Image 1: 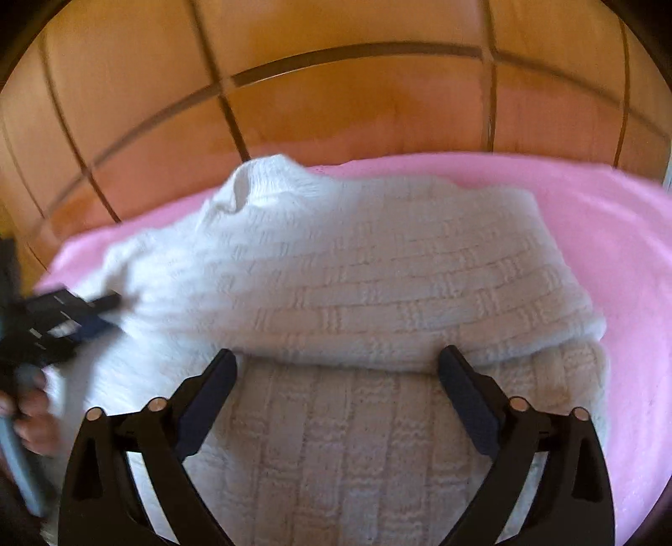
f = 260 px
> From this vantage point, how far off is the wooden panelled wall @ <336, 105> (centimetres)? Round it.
30 cm
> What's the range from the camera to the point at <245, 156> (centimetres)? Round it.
36 cm
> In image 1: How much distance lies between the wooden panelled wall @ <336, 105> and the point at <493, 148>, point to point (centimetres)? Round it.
25 cm
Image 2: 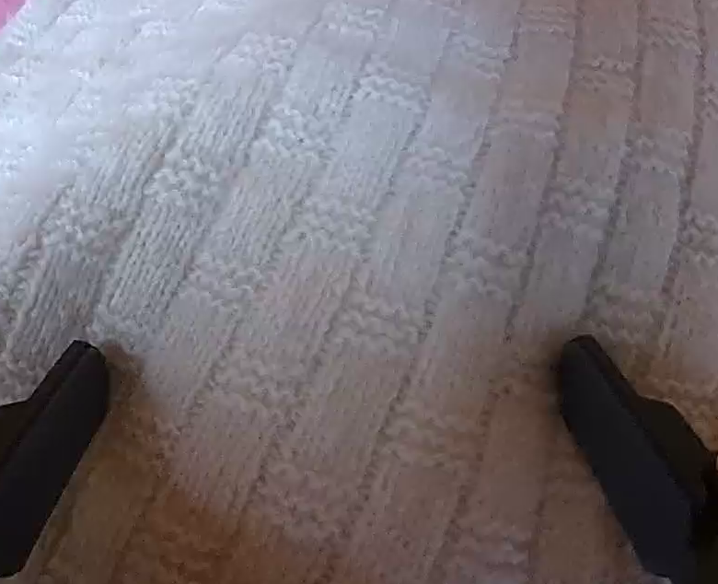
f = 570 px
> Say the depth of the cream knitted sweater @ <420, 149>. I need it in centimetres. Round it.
13 cm
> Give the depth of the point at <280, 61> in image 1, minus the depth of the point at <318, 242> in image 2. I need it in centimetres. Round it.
12 cm
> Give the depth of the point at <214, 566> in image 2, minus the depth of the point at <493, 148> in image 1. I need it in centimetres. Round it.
-22 cm
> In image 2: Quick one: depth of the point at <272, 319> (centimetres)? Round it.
12 cm
